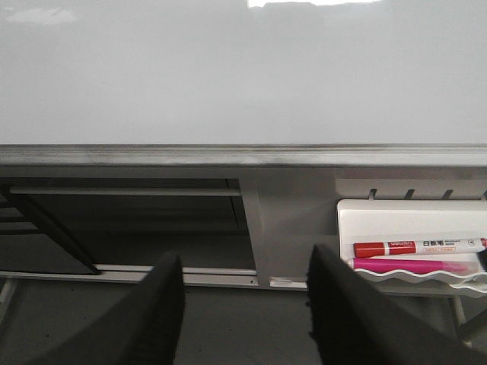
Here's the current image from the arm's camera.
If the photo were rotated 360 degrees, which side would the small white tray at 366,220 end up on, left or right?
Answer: right
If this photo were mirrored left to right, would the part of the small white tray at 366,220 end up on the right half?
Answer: no
